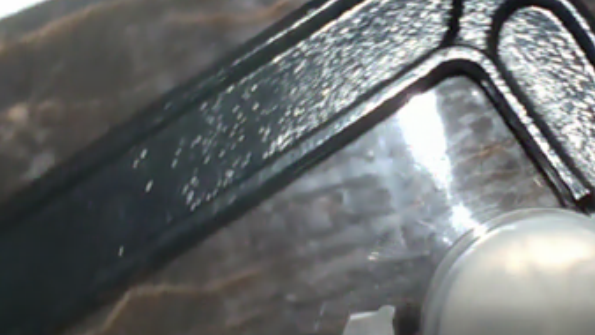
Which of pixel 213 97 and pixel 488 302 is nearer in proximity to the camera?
pixel 488 302

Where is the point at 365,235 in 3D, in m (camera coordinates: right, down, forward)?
(0.023, 0.023, 0.274)

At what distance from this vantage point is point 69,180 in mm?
282

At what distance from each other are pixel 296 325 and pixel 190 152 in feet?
0.225

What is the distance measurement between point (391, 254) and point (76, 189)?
108mm

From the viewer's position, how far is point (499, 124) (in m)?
0.268

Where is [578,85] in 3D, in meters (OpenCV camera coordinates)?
(0.092, -0.027, 0.251)

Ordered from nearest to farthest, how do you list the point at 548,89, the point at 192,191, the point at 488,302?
the point at 488,302 < the point at 548,89 < the point at 192,191

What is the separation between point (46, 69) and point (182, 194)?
68 millimetres

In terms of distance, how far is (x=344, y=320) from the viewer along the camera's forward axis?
27.4 cm

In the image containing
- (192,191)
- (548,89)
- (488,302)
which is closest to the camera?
(488,302)

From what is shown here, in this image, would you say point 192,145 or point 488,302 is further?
point 192,145

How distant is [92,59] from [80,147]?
1.23 inches

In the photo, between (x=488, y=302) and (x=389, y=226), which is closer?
(x=488, y=302)

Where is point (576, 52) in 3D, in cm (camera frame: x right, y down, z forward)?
(9.1, -3.8, 25.2)

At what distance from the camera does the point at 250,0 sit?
0.932 ft

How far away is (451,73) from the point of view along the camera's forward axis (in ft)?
0.871

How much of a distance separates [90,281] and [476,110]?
0.464 feet

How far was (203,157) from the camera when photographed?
27.6 cm

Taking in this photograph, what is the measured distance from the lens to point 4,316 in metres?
0.281

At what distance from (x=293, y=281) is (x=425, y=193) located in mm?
54

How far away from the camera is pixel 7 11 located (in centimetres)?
29.7

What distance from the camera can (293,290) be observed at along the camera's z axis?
0.910ft
